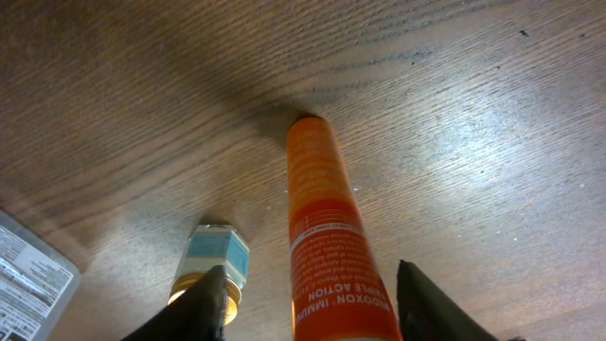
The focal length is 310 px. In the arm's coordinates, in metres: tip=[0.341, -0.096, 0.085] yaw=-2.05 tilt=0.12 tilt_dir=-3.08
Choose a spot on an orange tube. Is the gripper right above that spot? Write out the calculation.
Orange tube: pixel (342, 306)
Going straight down, the gripper lands at: (290, 145)
Gap right in the picture: about 0.009 m
Gap up in the picture: about 0.016 m (as if seen from straight overhead; perspective puts the point's pixel below the landing spot)
Picture right, in the arm's axes = (cos(yaw), sin(yaw)) = (cos(-2.05), sin(-2.05)) = (-0.461, -0.887)
Picture up, in the arm's axes = (-sin(yaw), cos(yaw)) = (0.887, -0.461)
Move = gap right * picture right + gap up * picture up = 0.009 * (-0.461, -0.887) + 0.016 * (0.887, -0.461) = (0.010, -0.015) m
Target = tip + move = (0.341, -0.096) + (0.010, -0.015) = (0.351, -0.111) m
Distance to move = sqrt(0.010^2 + (-0.015)^2) = 0.018 m
Lined up (within 0.02 m)? 0.018 < 0.02, so yes
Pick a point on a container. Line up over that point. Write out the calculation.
Container: pixel (215, 247)
Going straight down, the gripper lands at: (290, 145)
Gap right in the picture: about -0.047 m
Gap up in the picture: about -0.056 m
Picture right, in the arm's axes = (cos(yaw), sin(yaw)) = (cos(-2.05), sin(-2.05)) = (-0.461, -0.887)
Picture up, in the arm's axes = (-sin(yaw), cos(yaw)) = (0.887, -0.461)
Move = gap right * picture right + gap up * picture up = -0.047 * (-0.461, -0.887) + (-0.056) * (0.887, -0.461) = (-0.028, 0.068) m
Target = tip + move = (0.341, -0.096) + (-0.028, 0.068) = (0.313, -0.028) m
Distance to move = sqrt((-0.028)^2 + 0.068^2) = 0.074 m
Lined up already (within 0.02 m)? 0.074 >= 0.02, so no
